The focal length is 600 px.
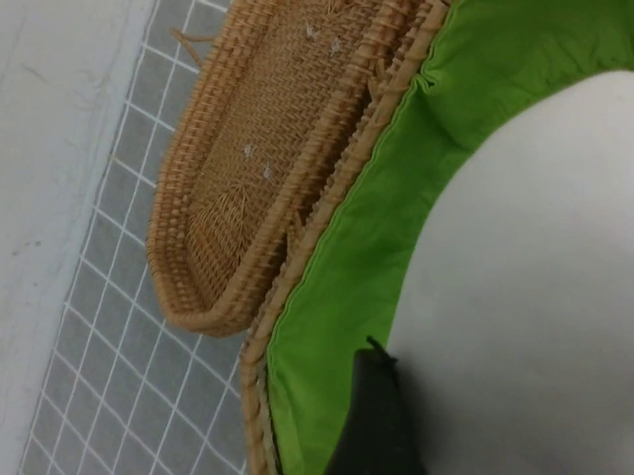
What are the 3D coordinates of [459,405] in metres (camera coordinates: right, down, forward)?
(0.022, 0.026, 0.094)

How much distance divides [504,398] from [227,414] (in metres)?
0.374

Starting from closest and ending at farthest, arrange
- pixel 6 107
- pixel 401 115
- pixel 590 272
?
1. pixel 590 272
2. pixel 401 115
3. pixel 6 107

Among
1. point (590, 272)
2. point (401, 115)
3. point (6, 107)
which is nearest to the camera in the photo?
point (590, 272)

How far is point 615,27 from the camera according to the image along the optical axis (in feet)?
0.752

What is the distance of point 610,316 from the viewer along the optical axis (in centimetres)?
8.4

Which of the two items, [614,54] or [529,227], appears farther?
[614,54]

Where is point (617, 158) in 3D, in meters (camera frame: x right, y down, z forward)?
(0.043, -0.011, 0.088)

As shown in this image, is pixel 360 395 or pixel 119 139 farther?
pixel 119 139

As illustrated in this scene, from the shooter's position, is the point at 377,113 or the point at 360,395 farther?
the point at 377,113

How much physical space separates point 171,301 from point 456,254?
12.22 inches

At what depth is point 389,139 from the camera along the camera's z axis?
9.33 inches

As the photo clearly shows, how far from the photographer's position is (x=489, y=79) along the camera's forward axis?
9.59 inches

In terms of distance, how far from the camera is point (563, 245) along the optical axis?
0.087m

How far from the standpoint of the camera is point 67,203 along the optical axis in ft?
1.698

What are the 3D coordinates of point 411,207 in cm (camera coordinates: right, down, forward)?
(4.1, -1.3, 26.5)

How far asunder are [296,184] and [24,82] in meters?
0.287

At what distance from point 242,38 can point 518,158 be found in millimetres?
329

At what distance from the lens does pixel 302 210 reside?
0.278 m

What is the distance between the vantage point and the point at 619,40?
0.234 m

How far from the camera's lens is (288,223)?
0.919 feet

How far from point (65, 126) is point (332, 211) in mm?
328
